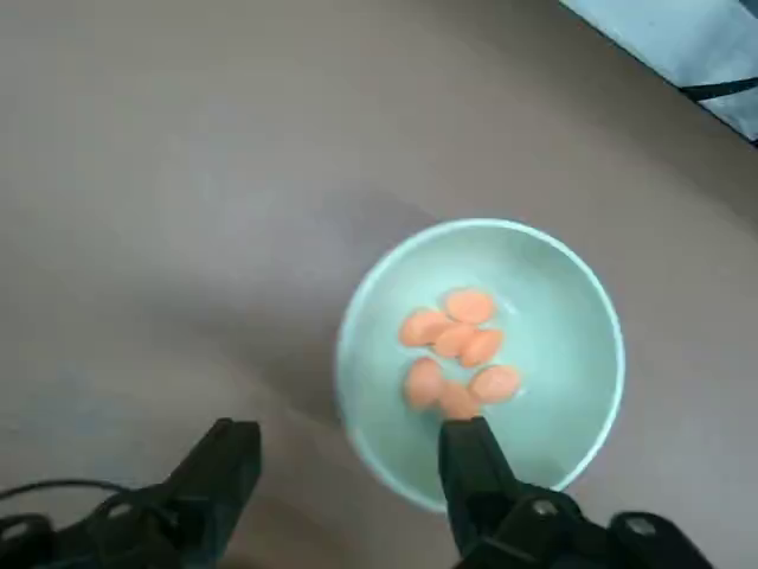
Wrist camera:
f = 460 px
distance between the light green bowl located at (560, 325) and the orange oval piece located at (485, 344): 0.037m
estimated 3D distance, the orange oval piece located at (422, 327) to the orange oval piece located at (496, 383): 0.047m
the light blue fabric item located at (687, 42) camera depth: 0.265m
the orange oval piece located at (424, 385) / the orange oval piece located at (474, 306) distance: 0.046m
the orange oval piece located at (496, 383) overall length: 0.026m
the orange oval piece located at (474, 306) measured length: 0.025m
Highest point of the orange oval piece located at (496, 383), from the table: 0.017m
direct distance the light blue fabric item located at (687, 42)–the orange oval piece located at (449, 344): 0.227m
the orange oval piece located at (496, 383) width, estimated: 0.017m
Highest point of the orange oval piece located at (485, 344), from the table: 0.015m
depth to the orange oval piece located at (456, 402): 0.226m
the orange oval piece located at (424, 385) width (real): 0.019m
